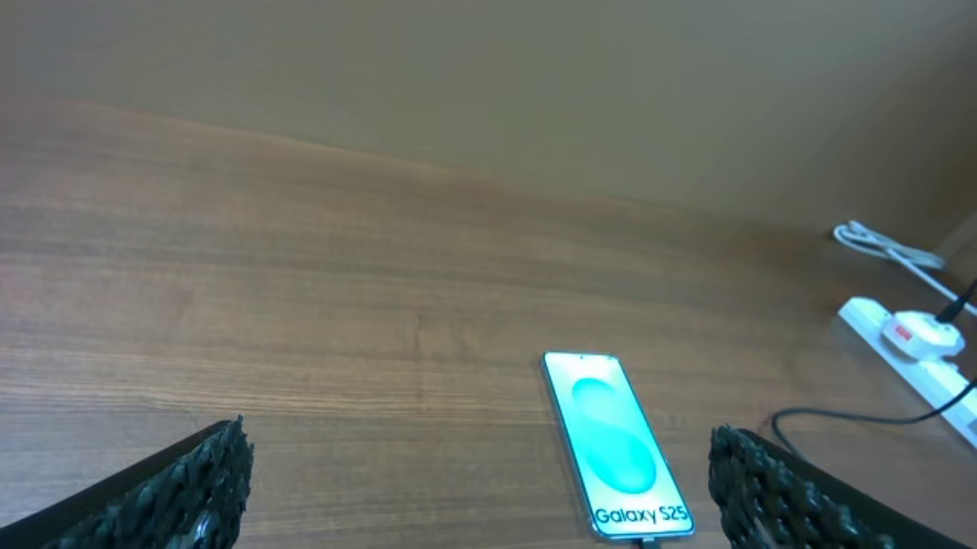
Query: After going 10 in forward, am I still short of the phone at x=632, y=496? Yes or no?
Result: No
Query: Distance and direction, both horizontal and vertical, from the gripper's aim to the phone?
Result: Right: 3.6 in, down: 7.6 in
